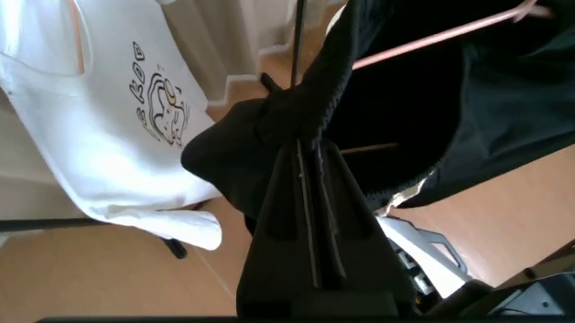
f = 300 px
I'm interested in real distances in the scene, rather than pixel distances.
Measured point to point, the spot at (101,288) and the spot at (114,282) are 0.06 metres apart.
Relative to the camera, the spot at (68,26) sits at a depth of 0.31 metres.
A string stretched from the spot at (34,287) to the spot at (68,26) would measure 1.45 metres.
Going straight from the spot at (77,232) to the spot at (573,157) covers 2.25 metres.
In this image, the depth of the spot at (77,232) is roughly 1.30 metres.
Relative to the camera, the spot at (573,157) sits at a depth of 1.34 metres.
